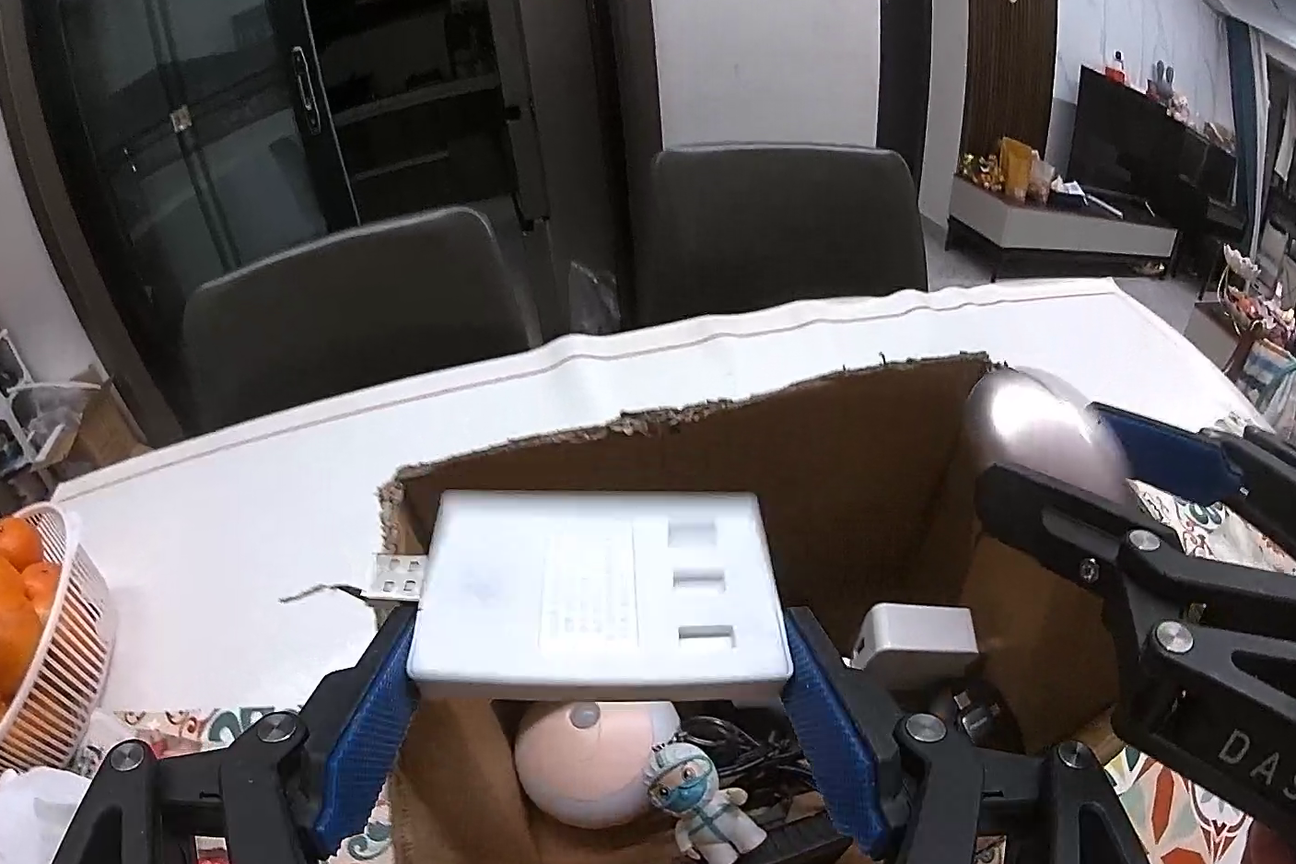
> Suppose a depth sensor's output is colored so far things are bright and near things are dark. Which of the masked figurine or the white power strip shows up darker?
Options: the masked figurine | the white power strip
the white power strip
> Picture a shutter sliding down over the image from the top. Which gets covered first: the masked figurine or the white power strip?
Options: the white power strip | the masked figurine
the white power strip
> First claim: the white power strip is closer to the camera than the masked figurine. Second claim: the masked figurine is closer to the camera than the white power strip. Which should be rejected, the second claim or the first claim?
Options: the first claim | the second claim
the second claim
